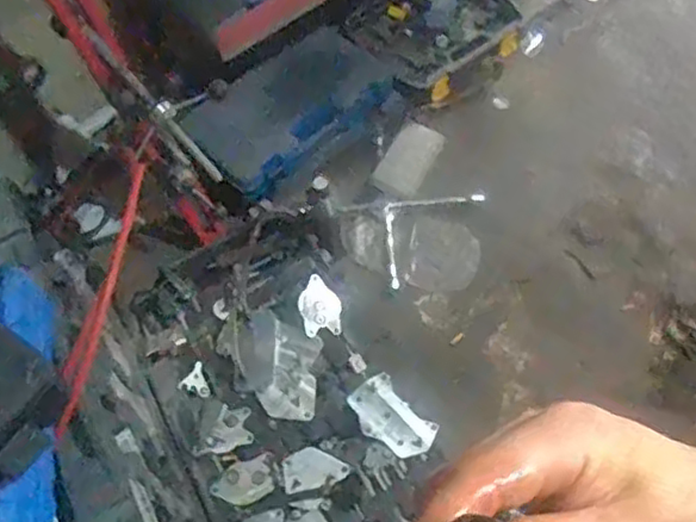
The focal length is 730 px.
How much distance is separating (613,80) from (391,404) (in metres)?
1.076

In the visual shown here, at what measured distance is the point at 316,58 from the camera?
1.695 meters

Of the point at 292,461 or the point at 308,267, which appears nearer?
the point at 292,461

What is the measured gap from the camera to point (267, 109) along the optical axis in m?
1.627

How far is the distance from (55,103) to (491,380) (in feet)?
3.663

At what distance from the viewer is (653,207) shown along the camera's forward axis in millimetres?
1664

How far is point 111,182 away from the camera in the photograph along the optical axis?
5.338 feet

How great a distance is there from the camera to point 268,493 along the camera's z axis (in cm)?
130.8

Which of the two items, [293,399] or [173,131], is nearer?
[173,131]

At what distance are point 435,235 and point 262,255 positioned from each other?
0.387m

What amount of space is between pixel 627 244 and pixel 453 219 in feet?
1.266

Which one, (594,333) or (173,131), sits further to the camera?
(594,333)

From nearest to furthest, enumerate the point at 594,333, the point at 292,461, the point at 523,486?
the point at 523,486
the point at 292,461
the point at 594,333

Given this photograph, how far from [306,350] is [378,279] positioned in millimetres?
253

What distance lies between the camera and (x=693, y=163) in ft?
5.641

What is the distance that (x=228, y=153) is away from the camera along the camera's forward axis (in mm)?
1573

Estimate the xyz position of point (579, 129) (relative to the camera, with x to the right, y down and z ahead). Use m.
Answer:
(0.553, -0.314, 1.733)

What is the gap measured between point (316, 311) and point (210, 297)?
9.63 inches

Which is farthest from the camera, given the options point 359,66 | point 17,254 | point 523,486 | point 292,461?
point 359,66

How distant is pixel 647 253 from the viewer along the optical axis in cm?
161.0

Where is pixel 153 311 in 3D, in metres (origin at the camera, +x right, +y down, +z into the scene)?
(-0.405, 0.105, 1.515)

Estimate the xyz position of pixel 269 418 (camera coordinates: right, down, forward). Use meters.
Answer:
(-0.147, 0.298, 1.374)

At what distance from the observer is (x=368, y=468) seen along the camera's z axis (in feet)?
4.301
